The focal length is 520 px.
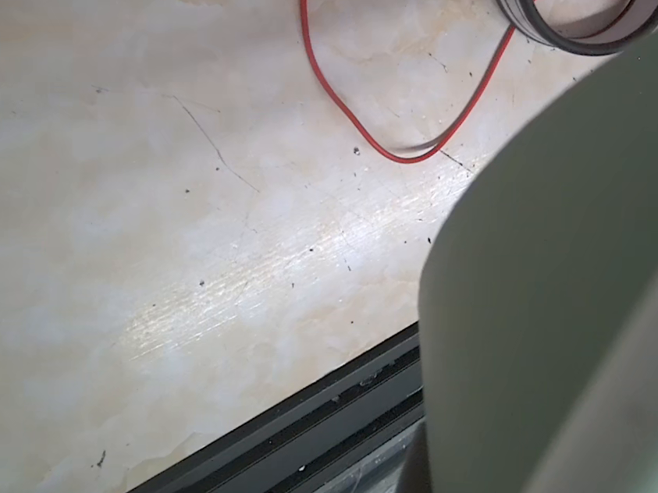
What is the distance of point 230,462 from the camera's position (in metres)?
0.35

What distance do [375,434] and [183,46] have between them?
25.3 cm

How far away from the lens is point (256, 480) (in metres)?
0.35

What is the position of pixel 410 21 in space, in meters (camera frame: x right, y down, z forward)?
(0.049, -0.127, 0.299)

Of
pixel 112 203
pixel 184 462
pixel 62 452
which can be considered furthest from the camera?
pixel 184 462

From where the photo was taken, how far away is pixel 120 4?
0.858 ft

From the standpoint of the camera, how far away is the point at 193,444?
0.34 metres

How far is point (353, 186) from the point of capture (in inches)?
12.58

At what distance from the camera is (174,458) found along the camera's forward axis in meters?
0.34

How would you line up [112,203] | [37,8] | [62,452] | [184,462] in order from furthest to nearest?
[184,462]
[62,452]
[112,203]
[37,8]

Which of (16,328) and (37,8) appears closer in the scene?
(37,8)

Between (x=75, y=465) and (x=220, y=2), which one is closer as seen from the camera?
(x=220, y=2)

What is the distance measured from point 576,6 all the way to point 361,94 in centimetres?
17.3

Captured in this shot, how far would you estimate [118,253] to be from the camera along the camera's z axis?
29.7cm

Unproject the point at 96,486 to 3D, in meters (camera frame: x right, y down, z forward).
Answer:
(-0.112, 0.110, 0.330)

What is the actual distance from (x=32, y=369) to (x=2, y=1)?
16.0 centimetres

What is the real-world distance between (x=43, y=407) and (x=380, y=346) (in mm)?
175

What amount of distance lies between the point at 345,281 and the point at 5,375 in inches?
6.46

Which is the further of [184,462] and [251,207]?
[184,462]

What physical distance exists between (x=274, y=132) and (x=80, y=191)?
0.303 feet

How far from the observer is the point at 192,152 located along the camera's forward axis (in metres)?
0.29

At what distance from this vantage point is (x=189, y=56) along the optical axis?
276 mm

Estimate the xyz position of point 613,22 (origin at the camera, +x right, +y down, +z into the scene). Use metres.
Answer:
(0.210, -0.155, 0.336)
